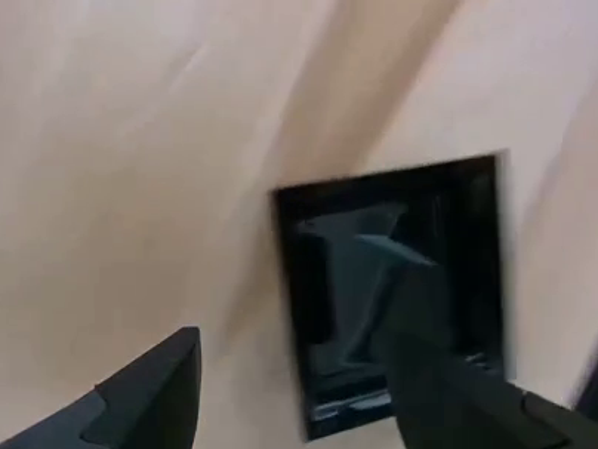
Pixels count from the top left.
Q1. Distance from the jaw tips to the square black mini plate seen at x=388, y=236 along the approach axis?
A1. Approx. 0.030m.

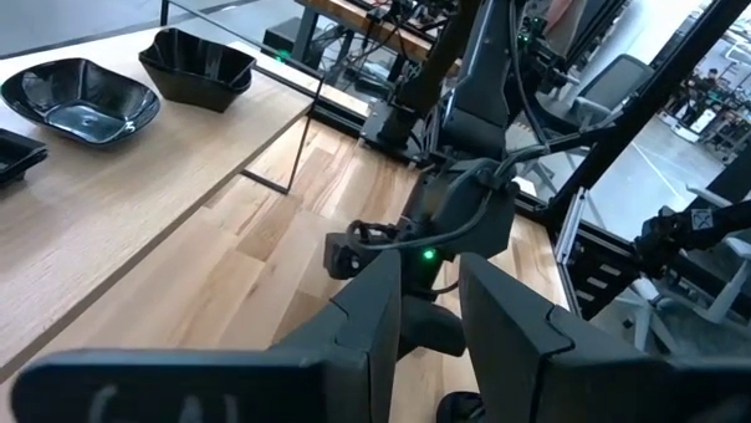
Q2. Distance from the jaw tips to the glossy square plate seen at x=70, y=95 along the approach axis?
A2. Approx. 0.213m.

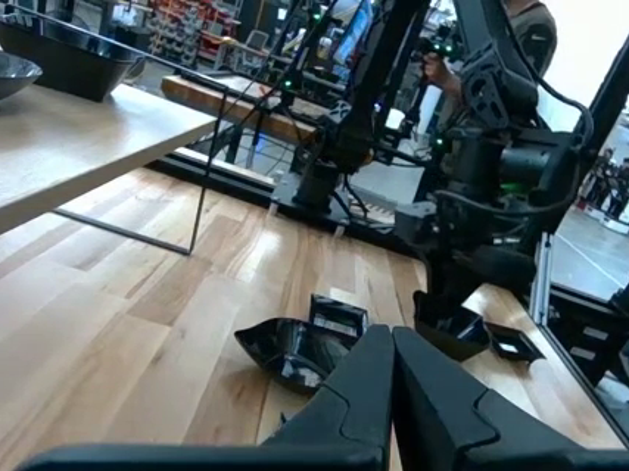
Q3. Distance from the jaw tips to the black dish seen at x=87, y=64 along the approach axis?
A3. Approx. 0.268m.

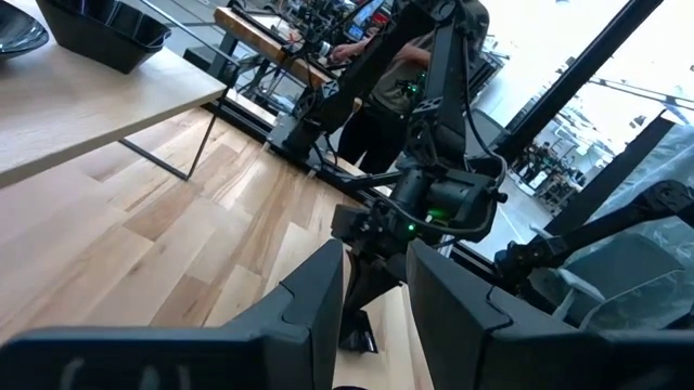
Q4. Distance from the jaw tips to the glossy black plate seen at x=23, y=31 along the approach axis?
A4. Approx. 0.174m.

